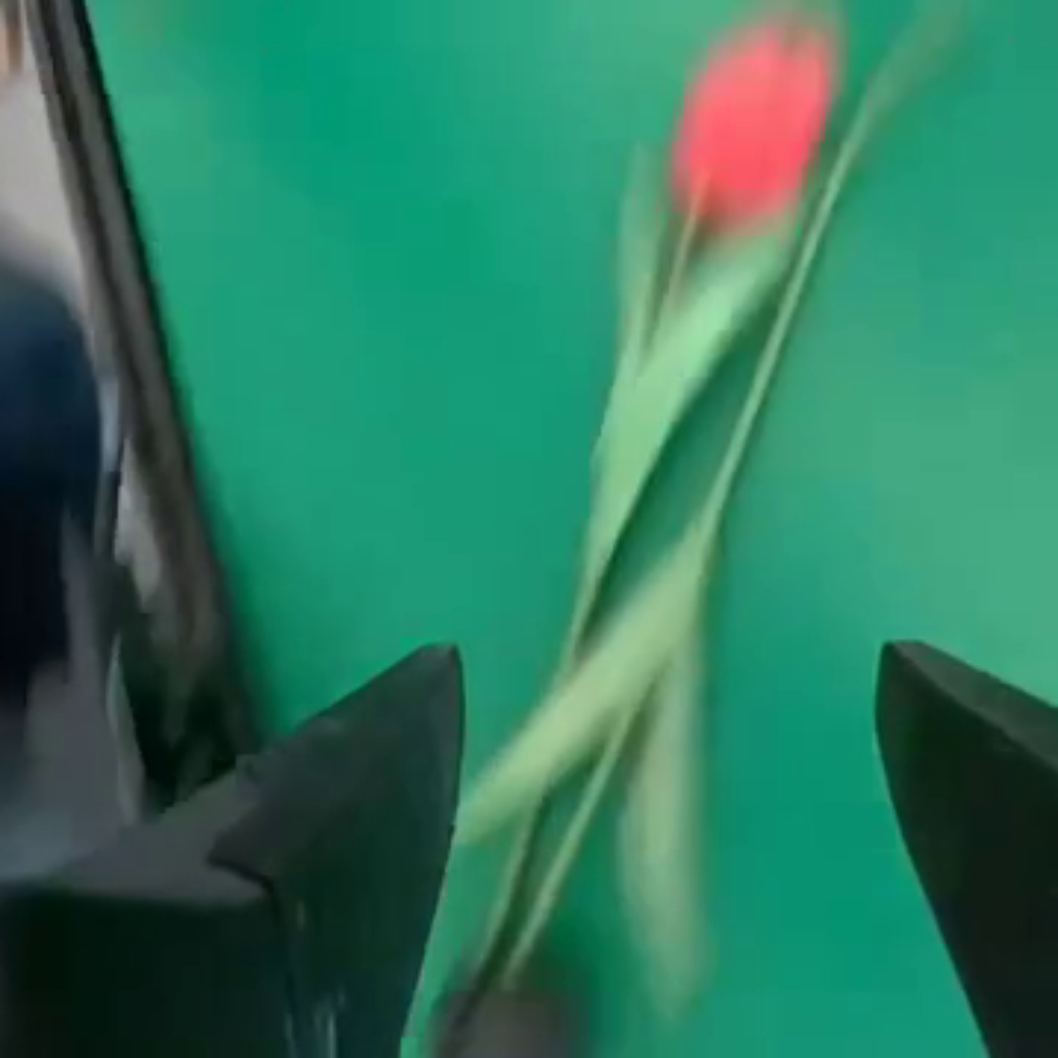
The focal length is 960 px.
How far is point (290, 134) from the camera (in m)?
0.31
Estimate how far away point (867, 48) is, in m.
0.26
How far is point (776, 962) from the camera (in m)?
0.23
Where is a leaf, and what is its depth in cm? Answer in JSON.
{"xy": [605, 688], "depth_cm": 25.0}
